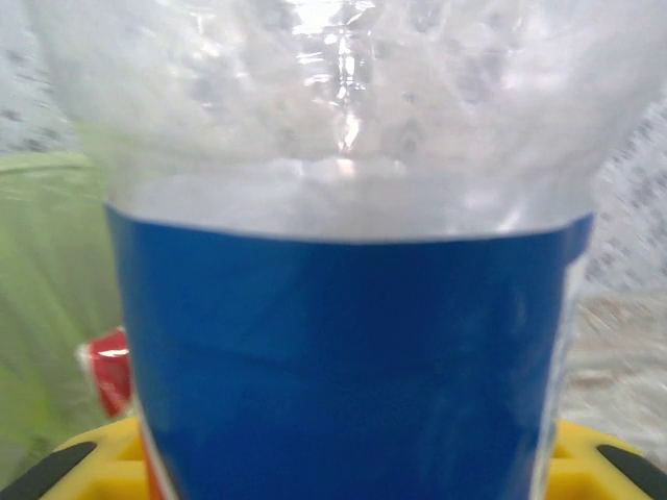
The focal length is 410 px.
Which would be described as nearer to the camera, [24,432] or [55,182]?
[55,182]

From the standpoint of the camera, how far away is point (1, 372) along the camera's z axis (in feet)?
1.126

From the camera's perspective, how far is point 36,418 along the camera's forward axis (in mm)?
389

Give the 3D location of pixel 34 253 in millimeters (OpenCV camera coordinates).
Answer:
(-239, 2, 319)

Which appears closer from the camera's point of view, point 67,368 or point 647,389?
point 67,368

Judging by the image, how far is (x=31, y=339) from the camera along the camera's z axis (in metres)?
0.353

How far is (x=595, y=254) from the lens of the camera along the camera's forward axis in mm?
533

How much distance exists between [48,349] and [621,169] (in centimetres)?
60.0

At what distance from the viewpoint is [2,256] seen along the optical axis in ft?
1.013

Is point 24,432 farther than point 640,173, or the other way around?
point 640,173

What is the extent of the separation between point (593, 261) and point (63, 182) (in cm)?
59.9

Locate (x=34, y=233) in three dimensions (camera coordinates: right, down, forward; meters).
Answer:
(-0.233, -0.013, 0.310)

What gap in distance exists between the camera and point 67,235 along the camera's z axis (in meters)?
0.316

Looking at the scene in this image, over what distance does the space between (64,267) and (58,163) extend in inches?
3.76

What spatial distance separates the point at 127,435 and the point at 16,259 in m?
0.331

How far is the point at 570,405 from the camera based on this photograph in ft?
1.476

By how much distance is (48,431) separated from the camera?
40.2cm

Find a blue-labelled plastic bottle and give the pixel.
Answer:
(344,354)
